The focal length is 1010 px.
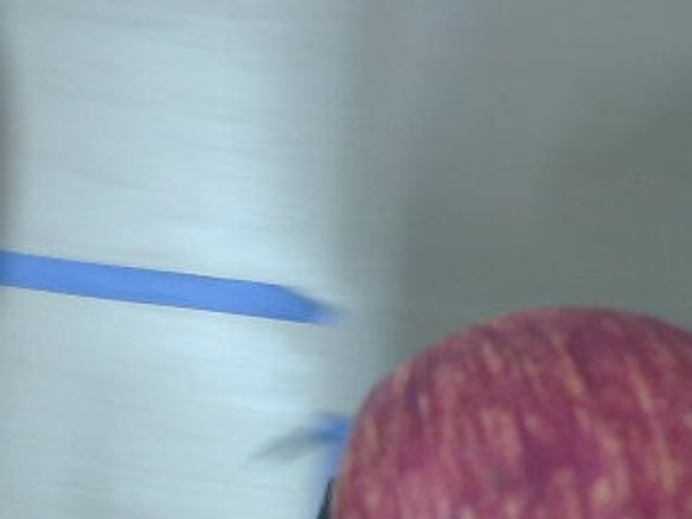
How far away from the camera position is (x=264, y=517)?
307 millimetres

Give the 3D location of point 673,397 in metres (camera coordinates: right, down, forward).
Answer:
(0.040, 0.017, 0.121)

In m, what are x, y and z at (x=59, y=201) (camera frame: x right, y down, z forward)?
(-0.078, -0.016, 0.288)

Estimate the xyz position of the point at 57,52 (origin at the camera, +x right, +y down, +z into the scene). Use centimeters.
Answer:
(-7.6, -5.5, 27.5)

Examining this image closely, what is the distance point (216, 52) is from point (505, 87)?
76mm

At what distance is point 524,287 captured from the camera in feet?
0.892

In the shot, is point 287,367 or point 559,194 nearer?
point 559,194

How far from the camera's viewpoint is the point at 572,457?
115 mm

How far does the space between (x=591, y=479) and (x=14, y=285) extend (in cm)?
22.4

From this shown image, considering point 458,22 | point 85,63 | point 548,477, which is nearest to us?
point 548,477

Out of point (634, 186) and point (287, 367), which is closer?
point (634, 186)

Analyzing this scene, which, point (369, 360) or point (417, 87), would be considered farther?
point (369, 360)

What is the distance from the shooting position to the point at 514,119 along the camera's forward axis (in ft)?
0.848

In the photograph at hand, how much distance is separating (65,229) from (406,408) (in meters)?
0.182

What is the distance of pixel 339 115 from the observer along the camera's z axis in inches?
10.50

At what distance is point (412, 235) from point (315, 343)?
42 millimetres

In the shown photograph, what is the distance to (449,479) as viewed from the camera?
0.388 feet

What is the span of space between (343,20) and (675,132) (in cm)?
9.1

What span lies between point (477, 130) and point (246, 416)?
0.107 metres

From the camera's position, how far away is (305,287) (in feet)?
0.929

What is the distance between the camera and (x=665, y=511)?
0.360 feet

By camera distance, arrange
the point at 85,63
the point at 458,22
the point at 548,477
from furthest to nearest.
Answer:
the point at 85,63 > the point at 458,22 > the point at 548,477

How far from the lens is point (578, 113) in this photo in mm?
255
